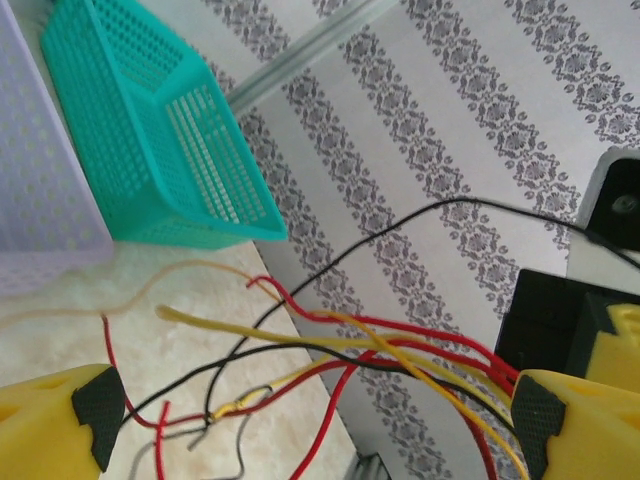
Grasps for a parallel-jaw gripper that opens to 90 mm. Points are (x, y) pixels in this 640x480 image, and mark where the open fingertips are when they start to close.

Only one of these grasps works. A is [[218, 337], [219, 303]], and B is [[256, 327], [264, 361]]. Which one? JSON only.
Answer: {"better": "B", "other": "misses"}

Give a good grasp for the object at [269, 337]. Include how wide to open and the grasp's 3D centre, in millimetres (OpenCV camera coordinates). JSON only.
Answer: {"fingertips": [[250, 316], [269, 370]], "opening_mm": 57, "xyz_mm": [-53, 100, 393]}

